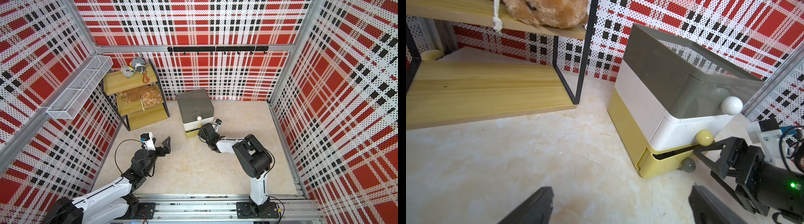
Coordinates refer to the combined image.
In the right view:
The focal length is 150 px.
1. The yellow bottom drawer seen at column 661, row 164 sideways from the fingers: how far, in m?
Roughly 0.078 m right.
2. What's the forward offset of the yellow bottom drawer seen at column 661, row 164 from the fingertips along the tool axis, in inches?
It's 5.9 in.
